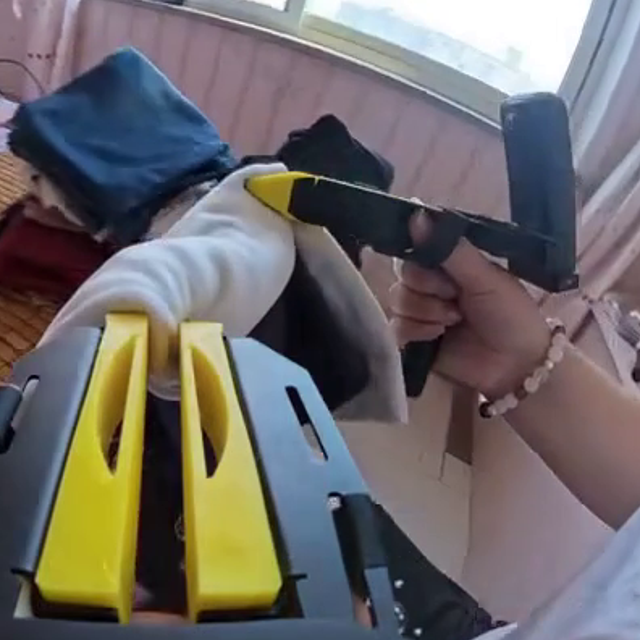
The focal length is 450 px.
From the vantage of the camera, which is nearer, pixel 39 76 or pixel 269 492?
pixel 269 492

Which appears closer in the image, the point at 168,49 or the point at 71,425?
the point at 71,425

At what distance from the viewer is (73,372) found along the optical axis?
0.282 feet

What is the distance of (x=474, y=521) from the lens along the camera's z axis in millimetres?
1495

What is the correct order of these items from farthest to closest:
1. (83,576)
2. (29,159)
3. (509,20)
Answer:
(509,20), (29,159), (83,576)

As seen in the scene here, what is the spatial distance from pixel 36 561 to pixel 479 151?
5.624 feet

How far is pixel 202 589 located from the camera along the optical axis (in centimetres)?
5.9

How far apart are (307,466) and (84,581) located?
44 millimetres

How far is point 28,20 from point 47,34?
151 millimetres

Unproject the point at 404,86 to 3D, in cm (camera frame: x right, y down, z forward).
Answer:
(32.7, -77.5, 145.9)

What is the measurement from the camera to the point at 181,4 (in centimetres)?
141.8

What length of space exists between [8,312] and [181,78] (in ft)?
4.456

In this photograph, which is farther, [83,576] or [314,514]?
[314,514]

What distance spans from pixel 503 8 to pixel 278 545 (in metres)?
1.828

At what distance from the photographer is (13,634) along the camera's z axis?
0.130ft

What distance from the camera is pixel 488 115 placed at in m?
1.542

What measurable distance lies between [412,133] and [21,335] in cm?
143.2

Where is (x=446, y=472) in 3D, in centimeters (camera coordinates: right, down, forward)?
(49.0, 55.1, 165.4)

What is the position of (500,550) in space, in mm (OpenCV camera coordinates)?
(581, 672, 1272)

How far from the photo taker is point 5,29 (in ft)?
4.673

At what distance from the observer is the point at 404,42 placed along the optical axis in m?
1.464

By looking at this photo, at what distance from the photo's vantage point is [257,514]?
0.073 meters

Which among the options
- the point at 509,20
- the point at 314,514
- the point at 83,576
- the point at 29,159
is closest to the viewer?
the point at 83,576
